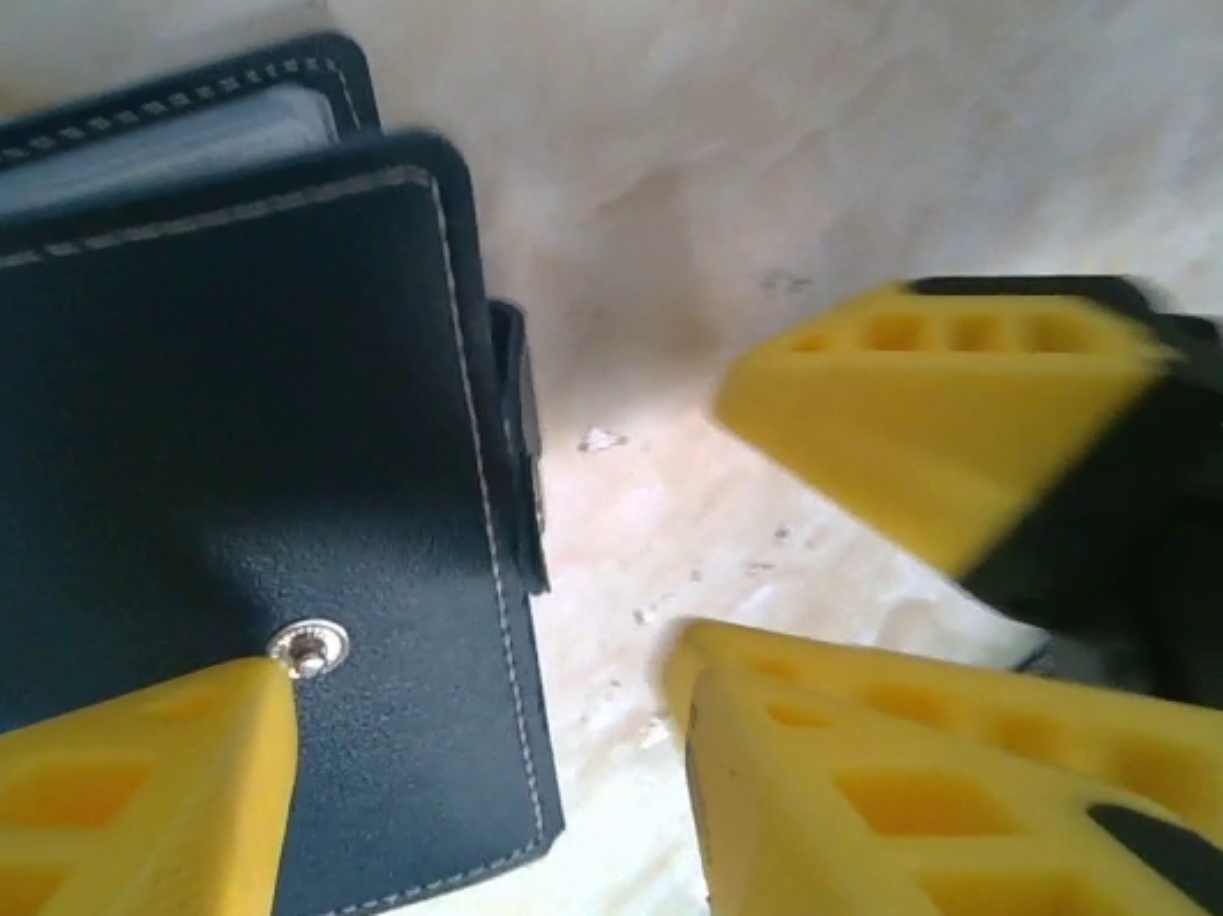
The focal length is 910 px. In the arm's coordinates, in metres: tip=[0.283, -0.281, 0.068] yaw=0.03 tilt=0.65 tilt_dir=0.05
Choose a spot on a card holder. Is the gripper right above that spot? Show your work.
Card holder: pixel (158, 441)
Spot straight below the gripper: (425, 640)
Gap right in the picture ~ -0.022 m
Gap up in the picture ~ 0.028 m
Picture right, in the arm's axes = (cos(yaw), sin(yaw)) = (cos(0.03), sin(0.03)) = (1.000, 0.030)
Picture up, in the arm's axes = (-sin(yaw), cos(yaw)) = (-0.030, 1.000)
Move = gap right * picture right + gap up * picture up = -0.022 * (1.000, 0.030) + 0.028 * (-0.030, 1.000) = (-0.023, 0.027) m
Target = tip + move = (0.283, -0.281) + (-0.023, 0.027) = (0.260, -0.254) m
Distance to move = sqrt((-0.023)**2 + 0.027**2) = 0.035 m
Lined up (within 0.02 m)? 0.035 >= 0.02, so no
